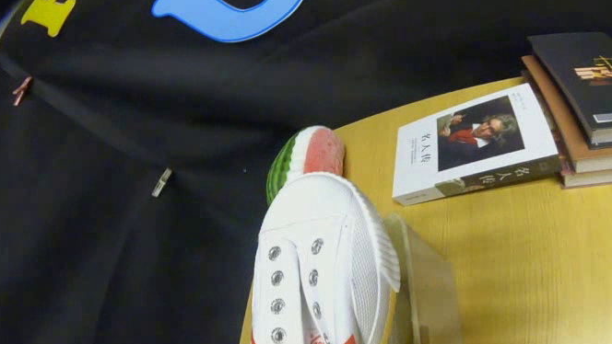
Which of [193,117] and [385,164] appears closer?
[385,164]

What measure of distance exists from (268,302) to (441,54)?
28.72 inches

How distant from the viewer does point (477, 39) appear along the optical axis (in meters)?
0.569

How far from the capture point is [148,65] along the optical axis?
77.2cm

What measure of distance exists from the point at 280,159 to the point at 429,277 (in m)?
0.432

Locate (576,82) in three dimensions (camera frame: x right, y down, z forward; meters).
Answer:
(0.357, -0.181, 0.281)

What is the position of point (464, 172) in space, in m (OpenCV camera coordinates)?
(0.230, -0.008, 0.406)

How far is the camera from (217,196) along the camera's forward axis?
116.8 centimetres

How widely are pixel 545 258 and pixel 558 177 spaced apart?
0.495ft

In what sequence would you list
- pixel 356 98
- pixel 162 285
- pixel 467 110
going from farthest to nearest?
1. pixel 162 285
2. pixel 356 98
3. pixel 467 110

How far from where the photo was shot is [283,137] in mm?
969

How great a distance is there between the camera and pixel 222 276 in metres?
1.079

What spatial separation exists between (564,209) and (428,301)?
266 millimetres

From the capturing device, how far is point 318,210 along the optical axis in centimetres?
17.0

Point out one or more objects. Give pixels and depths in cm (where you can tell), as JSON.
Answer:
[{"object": "clear storage box", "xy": [436, 317]}, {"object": "white shoe", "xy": [316, 262], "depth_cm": 14.9}, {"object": "white book", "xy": [473, 144], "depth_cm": 42.3}, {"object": "table", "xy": [587, 280], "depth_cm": 22.7}, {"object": "watermelon-slice toy", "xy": [308, 156], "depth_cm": 60.5}]

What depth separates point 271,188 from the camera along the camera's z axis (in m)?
0.611

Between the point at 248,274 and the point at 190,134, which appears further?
the point at 248,274

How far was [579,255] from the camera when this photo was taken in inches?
10.05
